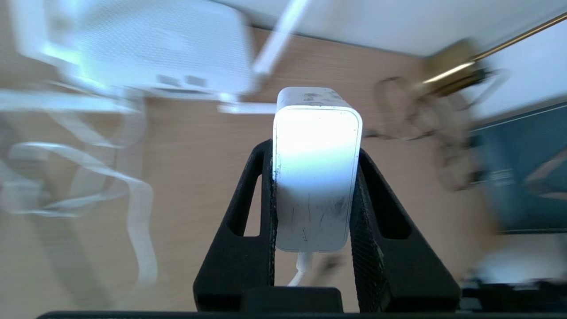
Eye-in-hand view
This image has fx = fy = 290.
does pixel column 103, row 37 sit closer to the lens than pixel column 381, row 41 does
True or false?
true

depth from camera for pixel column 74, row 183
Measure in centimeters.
26.8cm

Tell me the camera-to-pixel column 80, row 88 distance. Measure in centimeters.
28.2cm

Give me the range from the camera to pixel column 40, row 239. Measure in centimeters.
24.7cm

